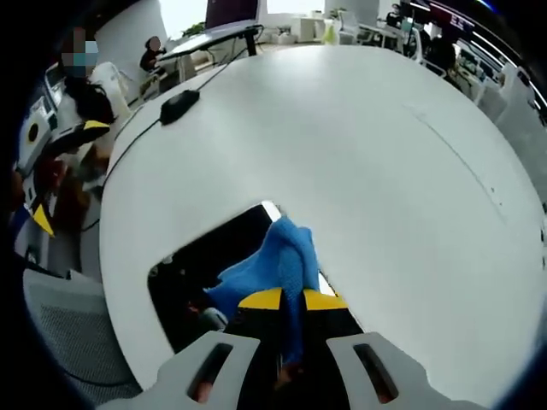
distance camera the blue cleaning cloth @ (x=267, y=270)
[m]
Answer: About 0.124m.
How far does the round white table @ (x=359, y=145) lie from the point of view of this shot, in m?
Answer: About 0.197m.
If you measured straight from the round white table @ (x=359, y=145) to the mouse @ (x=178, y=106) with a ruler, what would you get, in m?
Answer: About 0.317m.
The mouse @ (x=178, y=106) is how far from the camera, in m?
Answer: About 0.255m.
